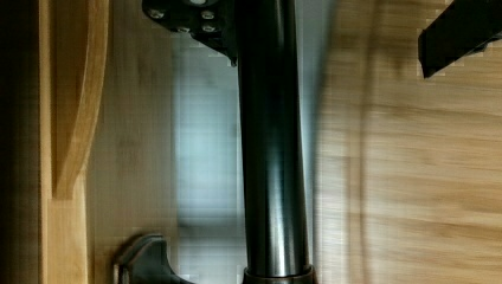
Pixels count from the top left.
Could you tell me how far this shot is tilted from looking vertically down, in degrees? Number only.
3

